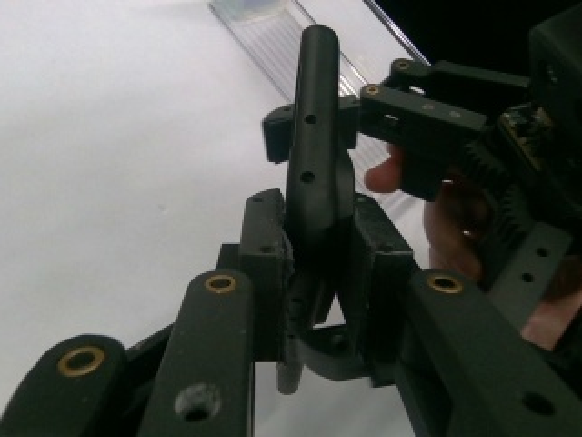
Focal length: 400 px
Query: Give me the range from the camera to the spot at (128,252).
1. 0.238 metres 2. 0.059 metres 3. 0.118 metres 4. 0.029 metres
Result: 1
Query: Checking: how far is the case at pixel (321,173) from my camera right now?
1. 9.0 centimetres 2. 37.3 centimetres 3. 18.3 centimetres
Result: 1
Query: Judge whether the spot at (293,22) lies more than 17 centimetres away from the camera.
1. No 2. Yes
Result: 2
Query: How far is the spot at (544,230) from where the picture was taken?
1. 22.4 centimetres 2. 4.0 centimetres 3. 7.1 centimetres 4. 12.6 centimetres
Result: 4
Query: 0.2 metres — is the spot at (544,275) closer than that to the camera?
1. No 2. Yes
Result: 2
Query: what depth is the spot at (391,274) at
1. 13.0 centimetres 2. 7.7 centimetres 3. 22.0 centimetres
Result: 2
